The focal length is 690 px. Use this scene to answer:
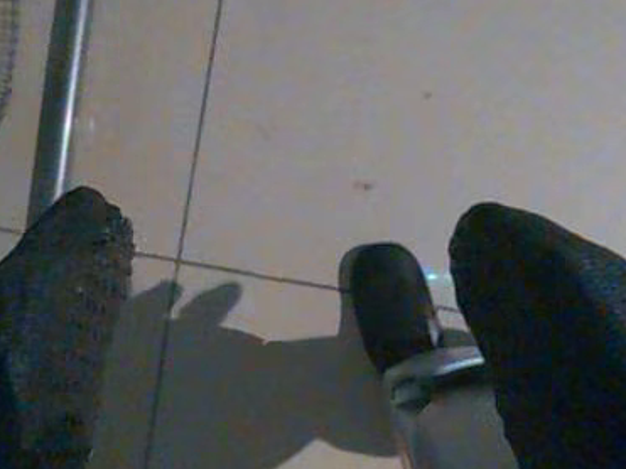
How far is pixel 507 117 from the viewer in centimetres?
63.6

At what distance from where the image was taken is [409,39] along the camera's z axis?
0.637 metres

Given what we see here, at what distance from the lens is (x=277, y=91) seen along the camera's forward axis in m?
0.648

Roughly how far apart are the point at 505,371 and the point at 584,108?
0.604 m

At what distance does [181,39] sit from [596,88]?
38.7cm

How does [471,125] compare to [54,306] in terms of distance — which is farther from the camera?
[471,125]

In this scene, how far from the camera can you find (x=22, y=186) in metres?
0.655

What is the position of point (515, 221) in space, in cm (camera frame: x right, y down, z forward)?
(2.6, -0.2, 9.3)

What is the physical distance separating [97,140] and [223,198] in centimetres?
14.2

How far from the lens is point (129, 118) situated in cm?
65.9

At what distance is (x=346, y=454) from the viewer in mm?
662

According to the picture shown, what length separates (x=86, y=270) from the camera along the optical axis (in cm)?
8.4

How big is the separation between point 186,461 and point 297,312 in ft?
0.602

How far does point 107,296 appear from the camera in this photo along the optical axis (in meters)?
0.089

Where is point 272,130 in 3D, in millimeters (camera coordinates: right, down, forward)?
(-40, -100, 651)

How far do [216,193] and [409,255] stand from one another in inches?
7.52

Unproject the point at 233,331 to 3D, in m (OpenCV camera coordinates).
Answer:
(-0.078, 0.094, 0.665)

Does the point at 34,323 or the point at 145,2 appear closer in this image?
the point at 34,323

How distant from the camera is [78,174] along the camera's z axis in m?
0.665

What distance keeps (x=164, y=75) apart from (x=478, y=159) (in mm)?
309

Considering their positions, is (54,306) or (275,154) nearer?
(54,306)
